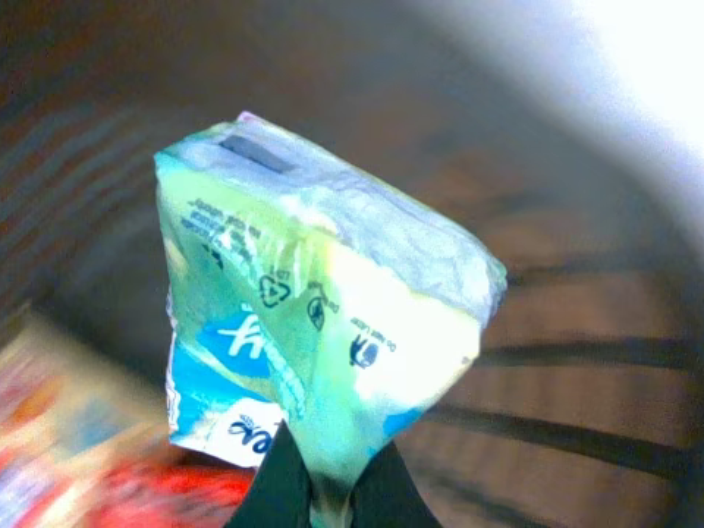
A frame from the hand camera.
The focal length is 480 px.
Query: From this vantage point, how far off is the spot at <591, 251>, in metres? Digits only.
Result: 0.561
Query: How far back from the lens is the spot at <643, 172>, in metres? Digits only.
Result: 0.448
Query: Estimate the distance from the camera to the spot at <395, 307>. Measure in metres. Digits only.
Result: 0.075
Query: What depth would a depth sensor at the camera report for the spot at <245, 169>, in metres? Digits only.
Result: 0.091
